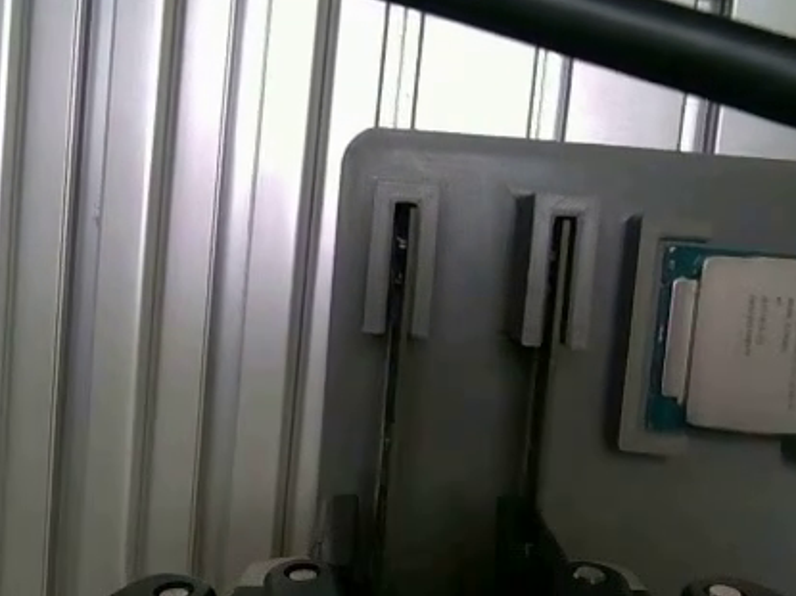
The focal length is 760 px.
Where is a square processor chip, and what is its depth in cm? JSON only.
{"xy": [762, 340], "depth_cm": 17.9}
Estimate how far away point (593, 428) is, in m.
0.20
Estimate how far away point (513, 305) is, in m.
0.19
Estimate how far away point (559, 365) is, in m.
0.19
